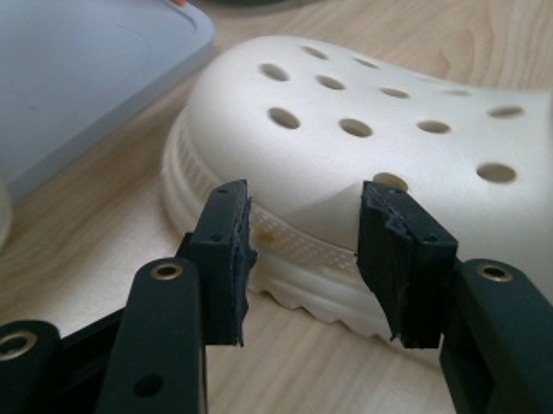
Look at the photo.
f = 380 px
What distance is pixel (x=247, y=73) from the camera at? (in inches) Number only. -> 4.8
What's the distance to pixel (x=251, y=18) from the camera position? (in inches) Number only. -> 9.4
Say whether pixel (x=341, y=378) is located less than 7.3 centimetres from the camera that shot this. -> No
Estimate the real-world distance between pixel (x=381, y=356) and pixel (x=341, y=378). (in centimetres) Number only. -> 2.0
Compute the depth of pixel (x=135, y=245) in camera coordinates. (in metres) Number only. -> 0.147
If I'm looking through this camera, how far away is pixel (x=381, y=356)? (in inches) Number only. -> 5.9
